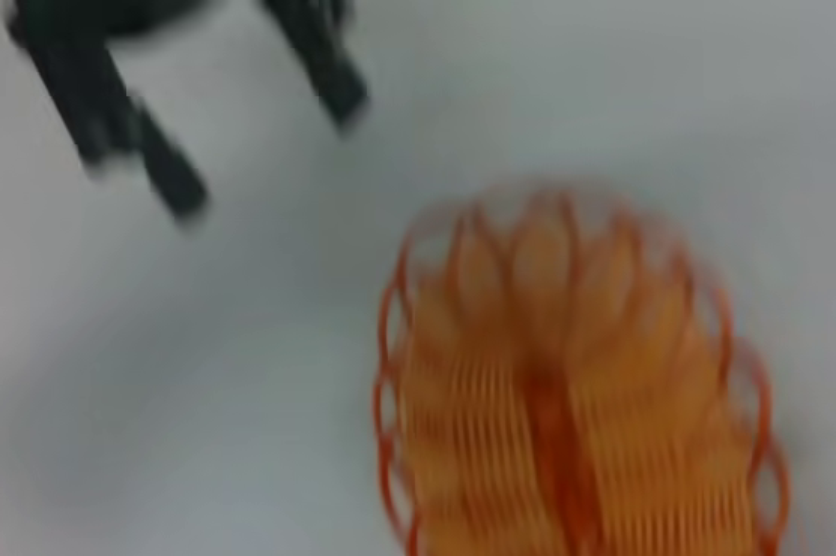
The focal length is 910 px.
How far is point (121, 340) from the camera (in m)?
0.376
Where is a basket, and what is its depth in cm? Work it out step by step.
Position in the image: (579, 436)
Edge pixels: (378, 448), (770, 416)
Size in the image = sqrt((770 - 378)**2 + (448 - 416)**2) = 393 px
Physical size ~ 13.9 cm
Distance from the camera = focal length * physical size / size in the image = 910 * 13.9 / 393 = 32.2 cm
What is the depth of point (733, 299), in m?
0.345
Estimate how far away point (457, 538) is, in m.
0.304
